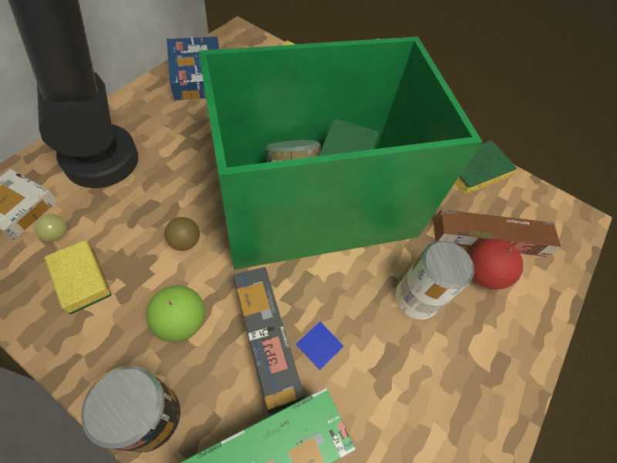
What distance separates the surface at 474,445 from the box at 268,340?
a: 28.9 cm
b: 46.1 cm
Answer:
a
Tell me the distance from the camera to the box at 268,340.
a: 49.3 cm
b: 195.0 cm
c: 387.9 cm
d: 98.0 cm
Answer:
a
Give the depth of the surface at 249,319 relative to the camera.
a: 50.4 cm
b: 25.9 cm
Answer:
a
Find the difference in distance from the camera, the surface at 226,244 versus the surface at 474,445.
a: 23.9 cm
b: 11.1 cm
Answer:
b
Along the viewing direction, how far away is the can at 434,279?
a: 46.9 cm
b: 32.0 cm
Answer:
a
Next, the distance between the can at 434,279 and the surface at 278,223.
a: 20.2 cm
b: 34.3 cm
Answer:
a
